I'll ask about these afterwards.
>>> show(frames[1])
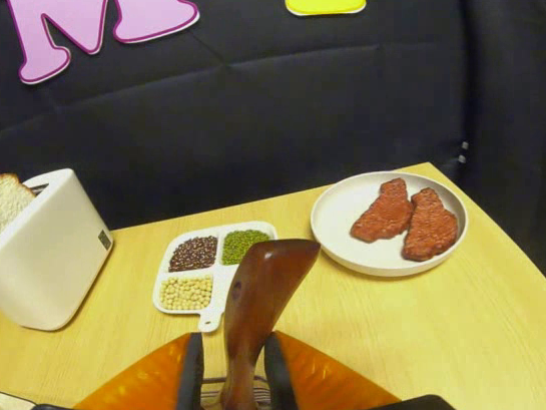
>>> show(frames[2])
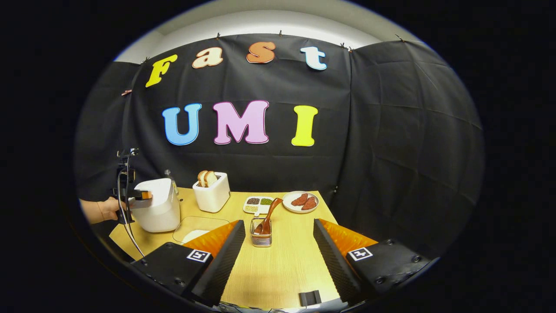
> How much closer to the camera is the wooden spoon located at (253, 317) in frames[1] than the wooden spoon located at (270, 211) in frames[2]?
38.0 cm
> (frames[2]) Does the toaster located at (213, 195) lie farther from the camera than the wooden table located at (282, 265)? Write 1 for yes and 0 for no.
1
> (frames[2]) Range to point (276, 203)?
around 51.2 cm
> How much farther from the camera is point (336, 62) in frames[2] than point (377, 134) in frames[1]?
14.4 cm
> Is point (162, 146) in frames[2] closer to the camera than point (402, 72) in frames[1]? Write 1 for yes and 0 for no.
0
